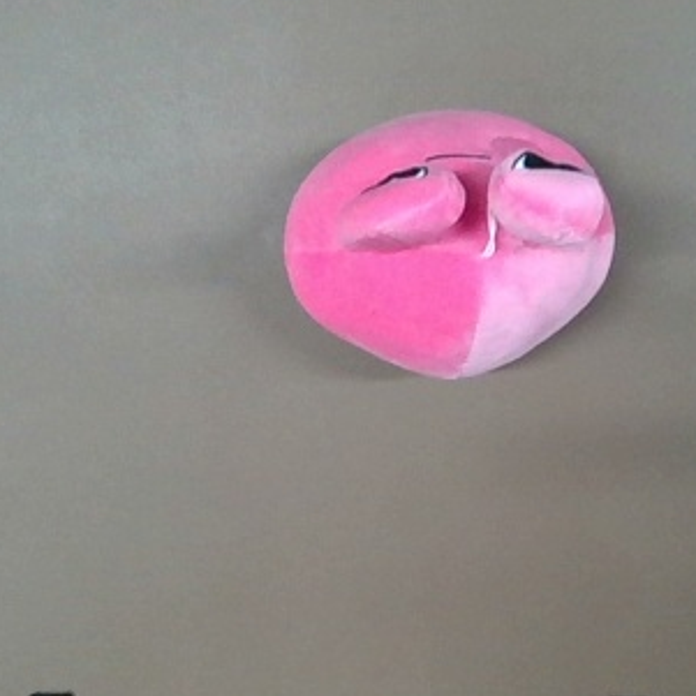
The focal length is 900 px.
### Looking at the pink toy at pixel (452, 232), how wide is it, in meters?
about 0.170 metres

